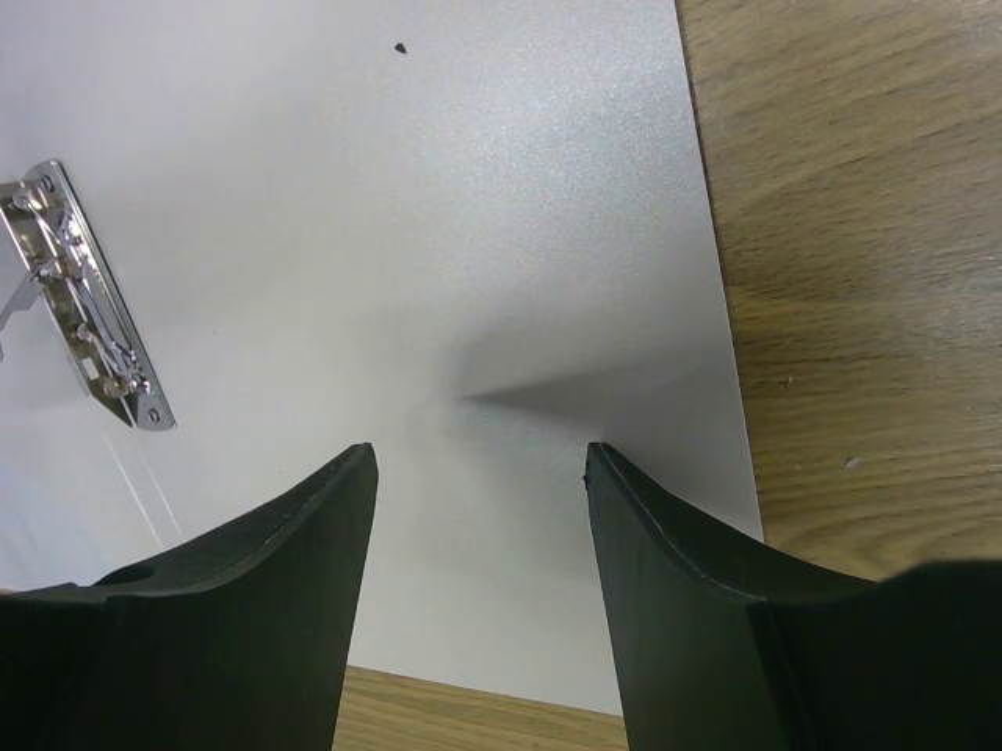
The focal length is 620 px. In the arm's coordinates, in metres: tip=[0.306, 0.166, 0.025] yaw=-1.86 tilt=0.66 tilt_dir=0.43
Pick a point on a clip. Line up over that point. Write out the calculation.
Clip: pixel (79, 305)
Where the gripper would land: (507, 435)
Error right in the picture ≈ -0.176 m
Error up in the picture ≈ 0.016 m
Picture right, in the arm's axes = (cos(yaw), sin(yaw)) = (cos(-1.86), sin(-1.86)) = (-0.285, -0.958)
Picture up, in the arm's axes = (-sin(yaw), cos(yaw)) = (0.958, -0.285)
Move = error right × picture right + error up × picture up = -0.176 × (-0.285, -0.958) + 0.016 × (0.958, -0.285) = (0.065, 0.164) m
Goal = tip + move = (0.306, 0.166) + (0.065, 0.164) = (0.371, 0.330) m
Distance to move = √(0.065² + 0.164²) = 0.176 m
Lined up before the move (within 0.02 m)? 0.176 ≥ 0.02, so no
